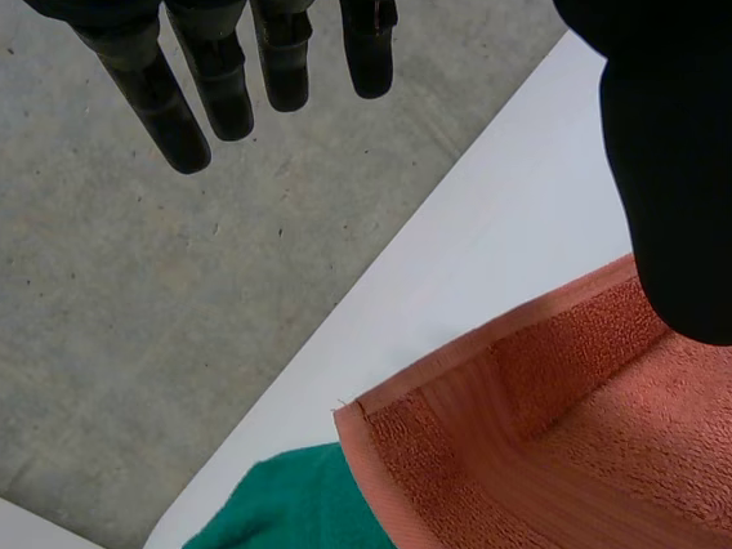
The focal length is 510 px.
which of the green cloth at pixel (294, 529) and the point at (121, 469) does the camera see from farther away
the point at (121, 469)

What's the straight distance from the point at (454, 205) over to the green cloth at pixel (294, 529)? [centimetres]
around 34.2 centimetres

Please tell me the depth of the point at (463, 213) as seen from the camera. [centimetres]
around 49.1 centimetres

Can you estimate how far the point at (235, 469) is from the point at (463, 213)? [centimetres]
around 33.0 centimetres

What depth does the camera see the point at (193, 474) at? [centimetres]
around 55.0 centimetres

